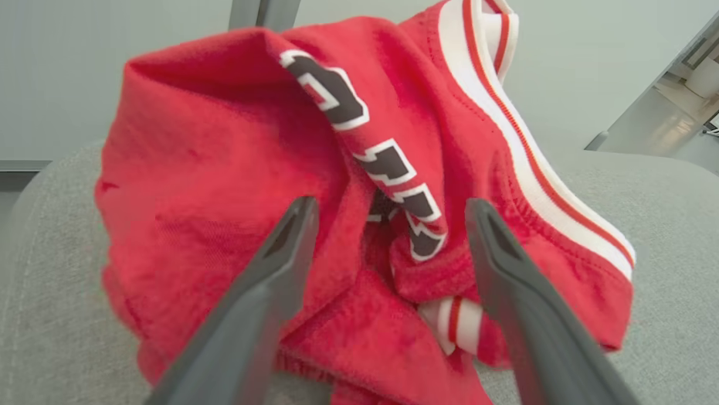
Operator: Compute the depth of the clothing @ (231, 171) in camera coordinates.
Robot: Roughly 11.2 centimetres.
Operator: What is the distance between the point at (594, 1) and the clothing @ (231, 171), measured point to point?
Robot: roughly 77.9 centimetres
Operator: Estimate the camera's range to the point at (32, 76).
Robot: About 43.0 centimetres from the camera.
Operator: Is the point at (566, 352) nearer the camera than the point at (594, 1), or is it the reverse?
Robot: The point at (566, 352) is closer to the camera.
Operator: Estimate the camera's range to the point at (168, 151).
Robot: Approximately 11.4 centimetres.
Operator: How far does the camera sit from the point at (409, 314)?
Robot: Close to 13.7 centimetres.
